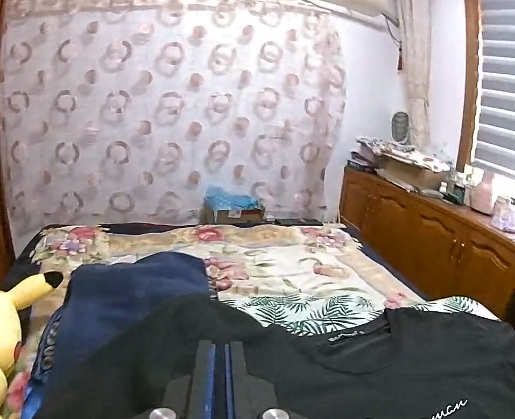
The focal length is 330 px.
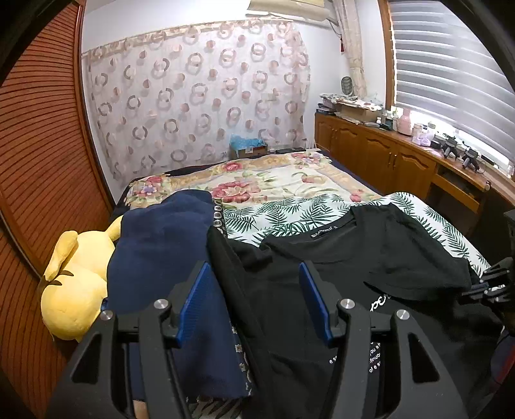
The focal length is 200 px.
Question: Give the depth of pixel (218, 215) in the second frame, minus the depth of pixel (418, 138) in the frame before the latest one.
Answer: -1.80 m

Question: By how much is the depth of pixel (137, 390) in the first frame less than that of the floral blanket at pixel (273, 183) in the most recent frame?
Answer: 0.92 m

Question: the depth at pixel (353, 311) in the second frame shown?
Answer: 0.07 m

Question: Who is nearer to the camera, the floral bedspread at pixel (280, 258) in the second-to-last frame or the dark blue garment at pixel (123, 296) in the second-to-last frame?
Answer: The dark blue garment

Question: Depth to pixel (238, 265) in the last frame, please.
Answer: 0.23 m

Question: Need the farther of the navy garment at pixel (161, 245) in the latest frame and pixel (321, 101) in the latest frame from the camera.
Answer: Pixel (321, 101) in the latest frame

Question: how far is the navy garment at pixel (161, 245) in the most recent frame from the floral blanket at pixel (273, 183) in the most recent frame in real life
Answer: 0.94 m

